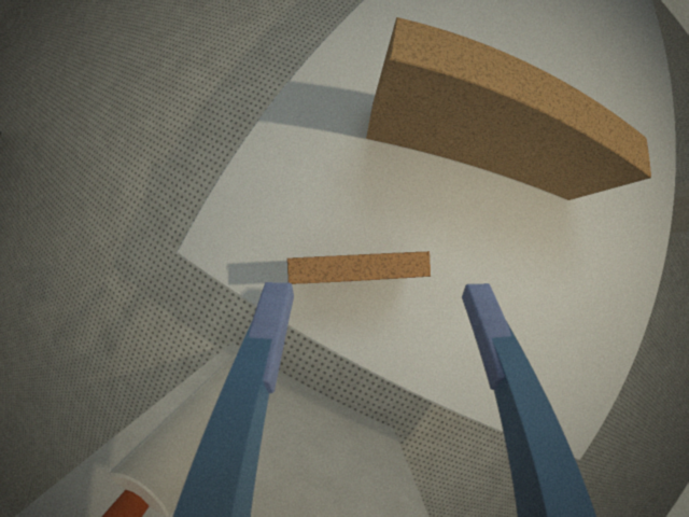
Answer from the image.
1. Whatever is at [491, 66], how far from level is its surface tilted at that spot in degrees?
0
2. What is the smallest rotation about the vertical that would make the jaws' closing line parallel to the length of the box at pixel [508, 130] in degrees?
10
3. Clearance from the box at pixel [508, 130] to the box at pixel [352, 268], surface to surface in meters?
0.093
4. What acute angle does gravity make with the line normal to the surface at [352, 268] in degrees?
0
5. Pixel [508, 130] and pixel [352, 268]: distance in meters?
0.143
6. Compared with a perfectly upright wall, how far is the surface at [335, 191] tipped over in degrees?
90
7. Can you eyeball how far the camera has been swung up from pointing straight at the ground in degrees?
3
